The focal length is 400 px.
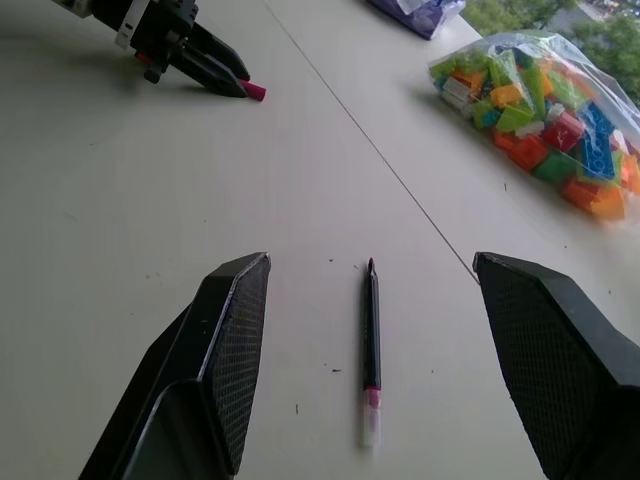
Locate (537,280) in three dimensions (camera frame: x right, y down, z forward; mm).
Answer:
(43, 8, 75)

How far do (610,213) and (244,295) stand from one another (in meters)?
0.494

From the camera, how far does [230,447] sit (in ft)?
0.221

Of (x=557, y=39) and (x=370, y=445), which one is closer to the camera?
(x=370, y=445)

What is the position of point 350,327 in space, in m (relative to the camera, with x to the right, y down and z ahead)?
(0.024, 0.059, 0.267)

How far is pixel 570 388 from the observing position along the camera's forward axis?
0.210ft

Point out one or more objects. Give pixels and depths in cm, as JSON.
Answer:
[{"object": "marker", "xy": [370, 350], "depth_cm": 24.7}]

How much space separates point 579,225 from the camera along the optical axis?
18.30 inches

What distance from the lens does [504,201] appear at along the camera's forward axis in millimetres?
443

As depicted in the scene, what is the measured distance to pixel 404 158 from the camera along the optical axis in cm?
41.9

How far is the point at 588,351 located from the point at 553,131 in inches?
17.43

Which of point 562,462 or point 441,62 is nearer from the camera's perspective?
point 562,462

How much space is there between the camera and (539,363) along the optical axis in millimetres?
73

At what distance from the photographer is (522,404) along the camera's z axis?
0.257 feet

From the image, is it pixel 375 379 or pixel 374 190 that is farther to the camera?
pixel 374 190

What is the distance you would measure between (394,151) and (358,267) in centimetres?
17.3

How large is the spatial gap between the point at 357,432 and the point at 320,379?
3.6 centimetres

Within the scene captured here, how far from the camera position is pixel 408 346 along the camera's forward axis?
27.5cm
